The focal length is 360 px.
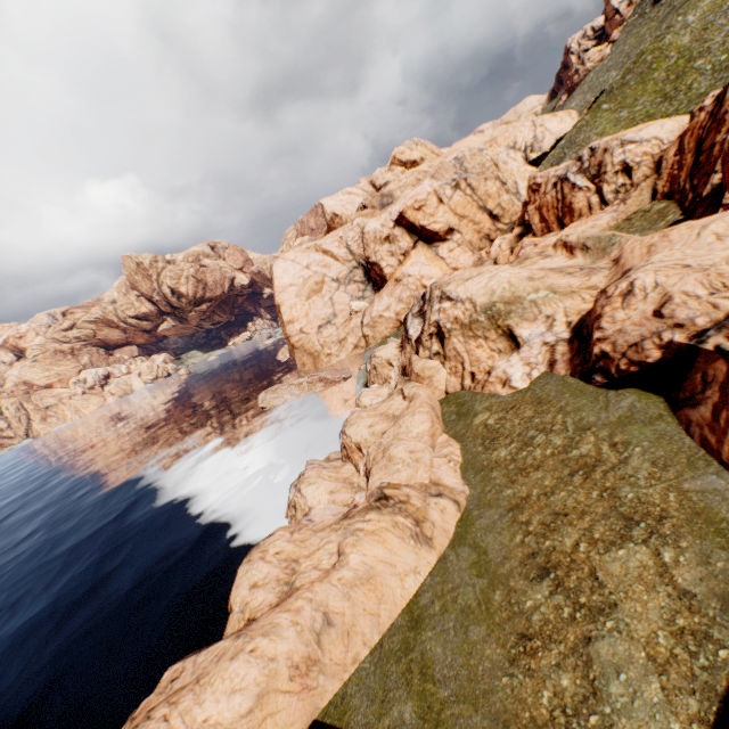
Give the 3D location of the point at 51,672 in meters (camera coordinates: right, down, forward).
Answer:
(-16.22, 15.98, 18.91)

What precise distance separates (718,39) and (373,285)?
198 ft

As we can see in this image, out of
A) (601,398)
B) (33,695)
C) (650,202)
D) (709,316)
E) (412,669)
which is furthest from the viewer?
(650,202)

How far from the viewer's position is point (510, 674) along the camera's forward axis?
31.7 feet

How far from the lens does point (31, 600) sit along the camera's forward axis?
26.2m

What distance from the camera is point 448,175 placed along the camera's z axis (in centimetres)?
5906

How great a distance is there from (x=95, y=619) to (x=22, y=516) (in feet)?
119

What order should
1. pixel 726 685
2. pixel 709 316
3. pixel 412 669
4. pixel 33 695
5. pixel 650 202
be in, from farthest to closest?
pixel 650 202 → pixel 33 695 → pixel 709 316 → pixel 412 669 → pixel 726 685

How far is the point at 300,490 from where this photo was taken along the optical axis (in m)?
22.7

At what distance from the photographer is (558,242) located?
32438mm

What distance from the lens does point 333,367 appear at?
56375mm

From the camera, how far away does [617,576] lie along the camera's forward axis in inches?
399

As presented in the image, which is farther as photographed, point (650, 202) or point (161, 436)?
point (161, 436)

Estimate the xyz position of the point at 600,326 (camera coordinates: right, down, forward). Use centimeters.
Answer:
(1072, -173, 1653)

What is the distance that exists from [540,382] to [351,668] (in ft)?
51.6

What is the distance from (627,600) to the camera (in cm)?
953

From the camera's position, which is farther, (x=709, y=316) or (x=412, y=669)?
(x=709, y=316)

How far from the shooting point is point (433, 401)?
81.2ft

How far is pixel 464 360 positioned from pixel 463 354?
40 cm

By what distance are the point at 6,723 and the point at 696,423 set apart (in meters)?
31.9

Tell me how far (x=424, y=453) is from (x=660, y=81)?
73.6 m

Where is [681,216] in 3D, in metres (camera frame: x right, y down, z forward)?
(23.14, -10.76, 26.59)

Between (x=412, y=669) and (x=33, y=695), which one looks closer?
(x=412, y=669)
